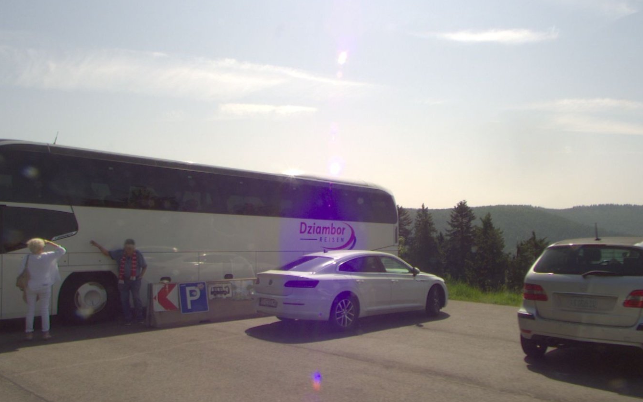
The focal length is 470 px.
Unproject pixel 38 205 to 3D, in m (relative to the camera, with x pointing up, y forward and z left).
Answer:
(-0.08, 8.62, 5.15)

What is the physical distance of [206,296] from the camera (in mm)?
9543

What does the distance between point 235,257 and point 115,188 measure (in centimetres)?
354

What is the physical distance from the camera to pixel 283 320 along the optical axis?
30.6ft

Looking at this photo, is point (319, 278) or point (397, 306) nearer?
point (319, 278)

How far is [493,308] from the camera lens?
11.8 m

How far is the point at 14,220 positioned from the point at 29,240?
97 centimetres

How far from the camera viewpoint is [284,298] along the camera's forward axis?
8.00m

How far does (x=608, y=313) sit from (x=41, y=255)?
8245 mm

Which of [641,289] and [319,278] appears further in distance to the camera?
[319,278]

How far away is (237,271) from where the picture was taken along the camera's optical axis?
1148cm

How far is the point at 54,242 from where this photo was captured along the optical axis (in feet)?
28.7

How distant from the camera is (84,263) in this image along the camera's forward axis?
9.07m

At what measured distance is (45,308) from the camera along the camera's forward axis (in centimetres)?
767

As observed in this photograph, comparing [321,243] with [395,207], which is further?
[395,207]

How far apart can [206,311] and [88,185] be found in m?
3.34

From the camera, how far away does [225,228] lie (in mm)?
11331

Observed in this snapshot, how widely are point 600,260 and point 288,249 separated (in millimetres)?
7625

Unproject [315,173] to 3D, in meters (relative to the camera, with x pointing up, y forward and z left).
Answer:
(0.78, 14.21, 0.17)

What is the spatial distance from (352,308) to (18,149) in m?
6.60

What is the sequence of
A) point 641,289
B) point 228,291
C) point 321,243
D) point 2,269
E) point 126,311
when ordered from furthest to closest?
point 321,243, point 228,291, point 126,311, point 2,269, point 641,289

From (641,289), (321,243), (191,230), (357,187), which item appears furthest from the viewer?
(357,187)

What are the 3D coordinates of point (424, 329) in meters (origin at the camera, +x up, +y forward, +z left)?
(-2.31, 8.68, -1.93)
